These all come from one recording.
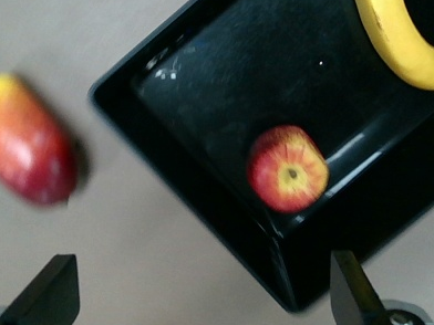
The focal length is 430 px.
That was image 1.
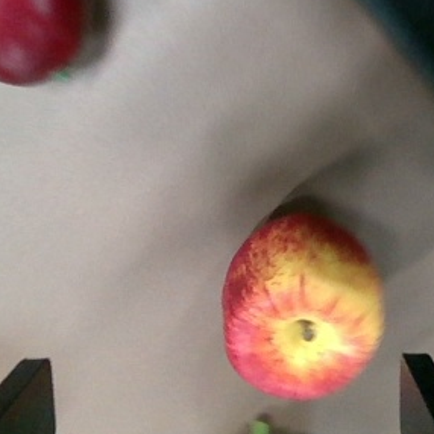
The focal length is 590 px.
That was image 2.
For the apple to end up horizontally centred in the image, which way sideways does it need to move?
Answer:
left
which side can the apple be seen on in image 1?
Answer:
right
